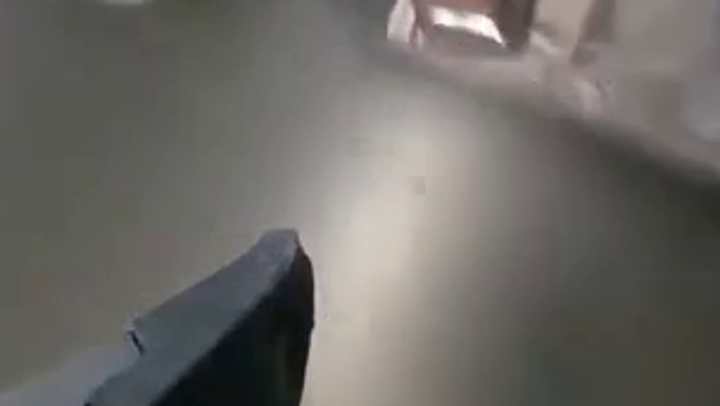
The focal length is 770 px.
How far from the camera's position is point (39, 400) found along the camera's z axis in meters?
0.066

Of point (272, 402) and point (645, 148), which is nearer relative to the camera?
point (272, 402)

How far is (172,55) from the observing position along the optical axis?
31.9 cm

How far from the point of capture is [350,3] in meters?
0.301

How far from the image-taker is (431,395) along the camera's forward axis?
0.936 feet

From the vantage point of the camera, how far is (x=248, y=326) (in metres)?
0.082

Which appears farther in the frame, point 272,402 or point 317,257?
point 317,257

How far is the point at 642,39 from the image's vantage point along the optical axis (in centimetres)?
27.6

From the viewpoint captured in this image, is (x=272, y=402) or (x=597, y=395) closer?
(x=272, y=402)

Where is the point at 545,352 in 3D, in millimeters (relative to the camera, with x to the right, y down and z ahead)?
(68, 54, 278)

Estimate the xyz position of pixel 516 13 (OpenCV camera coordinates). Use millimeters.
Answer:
(59, -71, 279)

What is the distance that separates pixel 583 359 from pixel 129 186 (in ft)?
0.613

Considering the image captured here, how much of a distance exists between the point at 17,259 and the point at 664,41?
0.266 meters

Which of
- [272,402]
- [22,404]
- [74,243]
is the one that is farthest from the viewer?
[74,243]

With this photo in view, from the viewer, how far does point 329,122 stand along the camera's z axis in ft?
0.993

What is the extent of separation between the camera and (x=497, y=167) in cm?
28.7

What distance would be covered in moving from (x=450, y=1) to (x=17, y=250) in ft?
0.647

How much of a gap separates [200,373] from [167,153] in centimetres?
25.4

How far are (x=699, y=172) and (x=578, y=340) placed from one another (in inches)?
2.99

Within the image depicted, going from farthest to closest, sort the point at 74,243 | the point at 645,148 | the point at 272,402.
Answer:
1. the point at 74,243
2. the point at 645,148
3. the point at 272,402

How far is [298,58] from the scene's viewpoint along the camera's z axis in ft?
1.009

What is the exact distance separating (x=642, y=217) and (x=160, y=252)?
0.185 metres

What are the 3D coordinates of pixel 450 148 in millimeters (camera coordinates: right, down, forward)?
(35, -21, 292)
